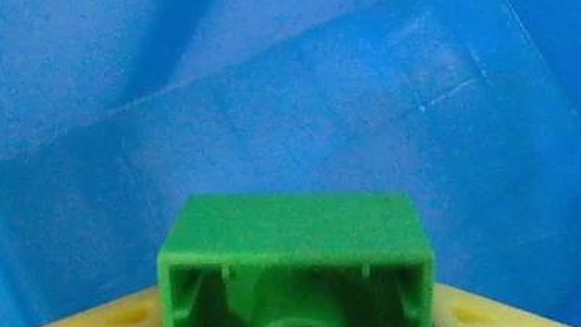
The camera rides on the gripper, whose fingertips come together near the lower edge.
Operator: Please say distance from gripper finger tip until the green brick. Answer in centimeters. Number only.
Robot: 2.2
